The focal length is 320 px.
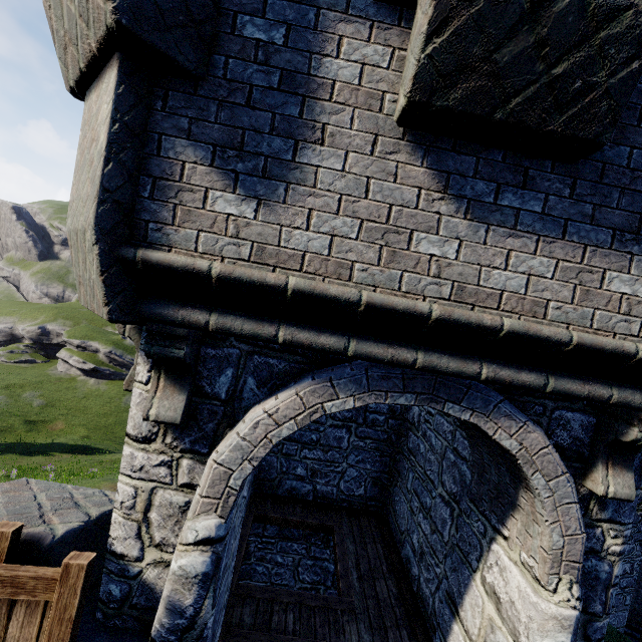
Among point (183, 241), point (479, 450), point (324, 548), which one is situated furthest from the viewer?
point (324, 548)

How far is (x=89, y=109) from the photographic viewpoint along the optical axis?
246cm

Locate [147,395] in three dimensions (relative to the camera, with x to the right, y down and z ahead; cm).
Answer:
(-144, 62, 267)

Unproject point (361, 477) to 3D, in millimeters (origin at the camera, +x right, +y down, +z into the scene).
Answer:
(891, 3444, 7043)

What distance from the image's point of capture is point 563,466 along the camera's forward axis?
273 centimetres

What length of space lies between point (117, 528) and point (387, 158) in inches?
152

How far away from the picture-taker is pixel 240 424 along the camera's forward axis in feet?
8.63

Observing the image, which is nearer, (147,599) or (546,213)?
(546,213)

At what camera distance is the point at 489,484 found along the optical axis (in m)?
3.71

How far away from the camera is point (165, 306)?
238cm

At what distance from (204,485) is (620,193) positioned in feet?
12.9

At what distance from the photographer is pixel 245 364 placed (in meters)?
2.84

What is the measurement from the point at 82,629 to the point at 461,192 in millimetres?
4866

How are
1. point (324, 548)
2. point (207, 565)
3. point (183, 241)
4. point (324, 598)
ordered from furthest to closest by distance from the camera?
point (324, 548)
point (324, 598)
point (207, 565)
point (183, 241)

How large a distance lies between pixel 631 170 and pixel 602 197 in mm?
292

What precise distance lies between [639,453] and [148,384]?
4.57 meters

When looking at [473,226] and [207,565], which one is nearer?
[473,226]

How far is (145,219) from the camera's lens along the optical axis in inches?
89.0

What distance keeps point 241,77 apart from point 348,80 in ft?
2.46

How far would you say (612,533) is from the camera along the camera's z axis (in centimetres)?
306

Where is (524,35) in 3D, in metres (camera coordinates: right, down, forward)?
(1.18, -1.66, 1.87)

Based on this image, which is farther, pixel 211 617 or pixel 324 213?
pixel 211 617

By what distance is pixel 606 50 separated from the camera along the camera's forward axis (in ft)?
6.18
